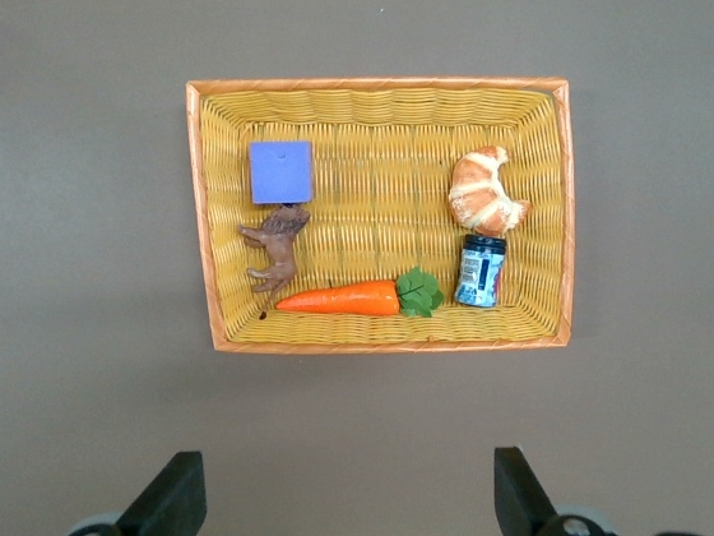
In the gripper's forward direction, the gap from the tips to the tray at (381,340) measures 37.9 centimetres.
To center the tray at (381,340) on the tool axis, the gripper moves 1.2 centimetres right and 5.5 centimetres down.
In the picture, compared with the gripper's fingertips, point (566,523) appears lower.
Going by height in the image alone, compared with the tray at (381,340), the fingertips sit lower.
